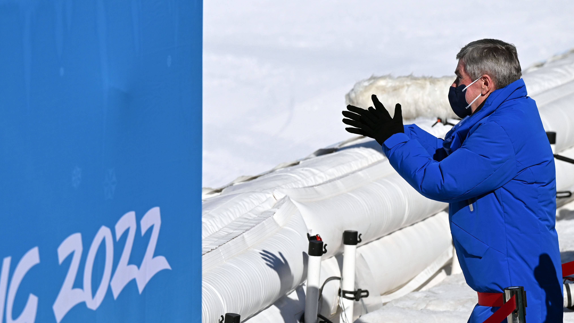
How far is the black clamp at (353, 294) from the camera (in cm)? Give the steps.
Opposite edges: (338, 295), (369, 293)
True size ≈ 10.1 cm
Size in the image = √((369 − 338)² + (295 − 293)²) = 31 px
Focal length ≈ 4570 px
Distance = focal length × true size ÷ size in the image = 4570 × 10.1 ÷ 31 = 1488.9 cm
